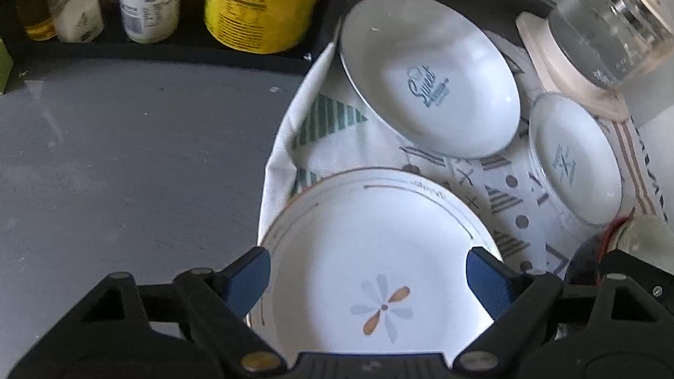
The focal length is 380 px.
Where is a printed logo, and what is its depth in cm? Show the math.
Pixel: (423, 85)
Endpoints: (409, 68), (444, 99)
Span in the image = √((444 - 409)² + (99 - 68)²) = 47 px
Real span ≈ 4.9 cm
Depth = focal length · real span / span in the image = 380 · 4.9 / 47 = 39.6 cm
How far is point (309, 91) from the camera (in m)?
0.287
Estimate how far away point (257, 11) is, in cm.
25.1
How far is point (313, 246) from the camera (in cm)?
25.9
